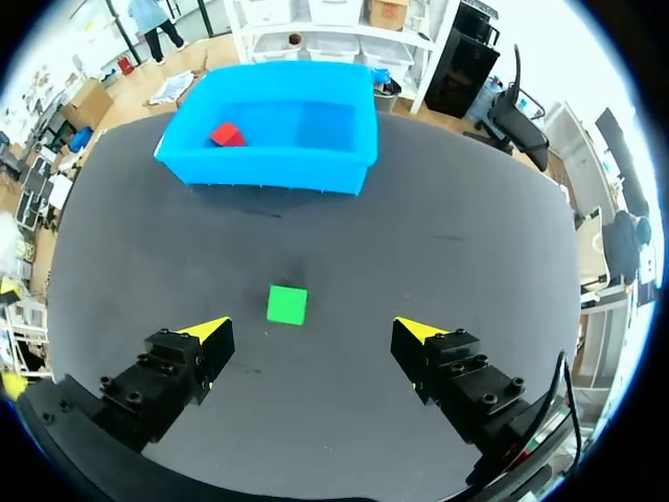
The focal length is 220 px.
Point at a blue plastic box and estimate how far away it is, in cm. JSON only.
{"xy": [303, 114], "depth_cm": 26.3}
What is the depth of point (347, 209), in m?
0.226
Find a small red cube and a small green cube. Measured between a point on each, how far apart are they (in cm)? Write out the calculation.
Small red cube: at (226, 136), depth ≈ 21.9 cm
Small green cube: at (286, 302), depth ≈ 17.3 cm
Gap in the image plane ≈ 19.2 cm
Depth gap = 21.9 - 17.3 = 4.6 cm
Distance = √(gap in the image plane² + depth gap²) = √(19.2² + 4.6²) = 19.7 cm
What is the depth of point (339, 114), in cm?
26.2
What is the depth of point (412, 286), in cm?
20.4
